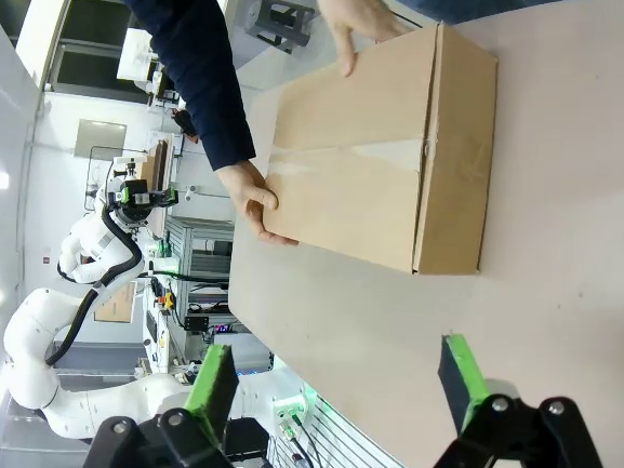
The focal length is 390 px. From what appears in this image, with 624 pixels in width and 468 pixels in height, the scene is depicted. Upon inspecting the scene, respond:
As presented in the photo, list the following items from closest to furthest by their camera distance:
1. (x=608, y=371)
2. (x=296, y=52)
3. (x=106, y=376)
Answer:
1. (x=608, y=371)
2. (x=296, y=52)
3. (x=106, y=376)

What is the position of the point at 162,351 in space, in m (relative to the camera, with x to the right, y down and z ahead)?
(-0.913, 0.716, 2.206)

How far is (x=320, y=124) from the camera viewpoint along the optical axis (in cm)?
50.4

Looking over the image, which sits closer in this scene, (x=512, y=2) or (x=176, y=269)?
(x=512, y=2)

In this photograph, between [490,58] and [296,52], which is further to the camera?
[296,52]

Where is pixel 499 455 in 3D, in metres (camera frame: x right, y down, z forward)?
(0.048, 0.057, 0.082)

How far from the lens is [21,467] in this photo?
2.517 m

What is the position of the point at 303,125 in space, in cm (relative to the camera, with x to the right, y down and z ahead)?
(-1.3, -15.4, 54.7)

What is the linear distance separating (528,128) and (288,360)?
60.3 centimetres

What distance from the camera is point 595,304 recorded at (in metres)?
0.283

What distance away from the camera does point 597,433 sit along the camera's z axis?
0.256 meters

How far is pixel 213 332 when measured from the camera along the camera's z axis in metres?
2.234

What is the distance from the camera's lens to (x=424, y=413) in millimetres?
445

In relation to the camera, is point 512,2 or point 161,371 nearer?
point 512,2

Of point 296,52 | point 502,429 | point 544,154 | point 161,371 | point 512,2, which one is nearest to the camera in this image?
point 502,429

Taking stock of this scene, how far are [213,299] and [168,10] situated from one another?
6.498 ft

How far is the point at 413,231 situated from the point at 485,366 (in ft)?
0.583

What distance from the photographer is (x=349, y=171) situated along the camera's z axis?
1.443 ft

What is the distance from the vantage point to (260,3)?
235.5 cm

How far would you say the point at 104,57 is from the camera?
14.971 ft

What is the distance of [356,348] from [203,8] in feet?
1.842

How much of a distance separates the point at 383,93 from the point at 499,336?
28.5 centimetres

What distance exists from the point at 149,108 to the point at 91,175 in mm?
1224
